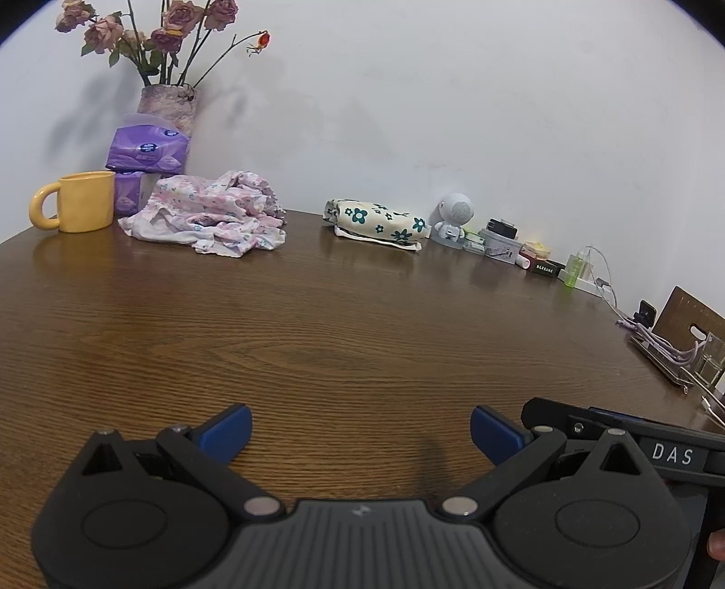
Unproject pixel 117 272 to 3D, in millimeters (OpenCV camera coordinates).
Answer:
(-235, -54, 259)

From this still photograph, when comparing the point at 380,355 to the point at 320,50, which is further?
the point at 320,50

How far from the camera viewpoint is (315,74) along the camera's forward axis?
0.578 m

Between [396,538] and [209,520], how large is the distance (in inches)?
1.38

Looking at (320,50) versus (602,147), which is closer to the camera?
(320,50)

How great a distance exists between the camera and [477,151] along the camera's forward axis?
0.735 metres

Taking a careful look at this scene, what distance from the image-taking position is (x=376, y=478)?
0.149 metres

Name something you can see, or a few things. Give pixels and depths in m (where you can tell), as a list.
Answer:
- yellow mug (82, 202)
- bare wooden table (340, 326): 0.275 m
- pink floral garment (213, 213): 0.392 m
- purple tissue packs (147, 152): 0.398 m

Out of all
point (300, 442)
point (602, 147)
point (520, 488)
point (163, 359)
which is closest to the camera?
point (520, 488)

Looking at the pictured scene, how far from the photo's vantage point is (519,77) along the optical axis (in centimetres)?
64.3

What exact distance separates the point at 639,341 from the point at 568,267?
1.197 feet

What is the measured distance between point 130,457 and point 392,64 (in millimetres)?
835

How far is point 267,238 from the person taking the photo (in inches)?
15.88

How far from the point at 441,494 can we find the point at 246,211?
1.379 ft

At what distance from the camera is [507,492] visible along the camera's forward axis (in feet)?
0.207

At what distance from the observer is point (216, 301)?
0.856 ft

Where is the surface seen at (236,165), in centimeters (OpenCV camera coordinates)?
(-27.7, -35.9, 64.5)

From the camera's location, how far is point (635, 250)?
100.1 centimetres
